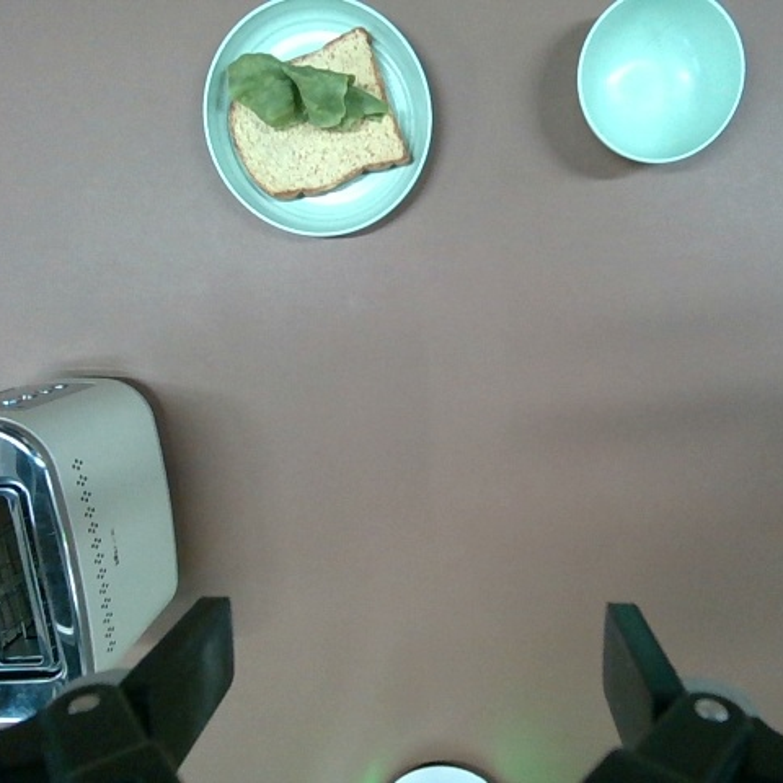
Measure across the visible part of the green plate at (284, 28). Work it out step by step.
Actual span ≈ 19.8 cm
Opposite edges: (204, 118), (431, 118)
Apparent span = 431 − 204 = 227 px
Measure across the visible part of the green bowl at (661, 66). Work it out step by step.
Actual span ≈ 13.5 cm
Opposite edges: (578, 81), (743, 81)
Apparent span = 743 − 578 = 165 px
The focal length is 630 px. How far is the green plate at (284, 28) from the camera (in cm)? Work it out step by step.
Depth = focal length × actual span ÷ apparent span = 630 × 19.8 ÷ 227 = 55.0 cm
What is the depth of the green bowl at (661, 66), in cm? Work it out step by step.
Depth = focal length × actual span ÷ apparent span = 630 × 13.5 ÷ 165 = 51.5 cm
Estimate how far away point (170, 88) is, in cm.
56.3
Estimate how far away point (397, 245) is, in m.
0.591
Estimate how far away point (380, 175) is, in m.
0.571
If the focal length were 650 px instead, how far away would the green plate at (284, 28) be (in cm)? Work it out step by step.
Depth = focal length × actual span ÷ apparent span = 650 × 19.8 ÷ 227 = 56.7 cm
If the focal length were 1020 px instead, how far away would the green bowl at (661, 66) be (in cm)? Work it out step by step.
Depth = focal length × actual span ÷ apparent span = 1020 × 13.5 ÷ 165 = 83.5 cm
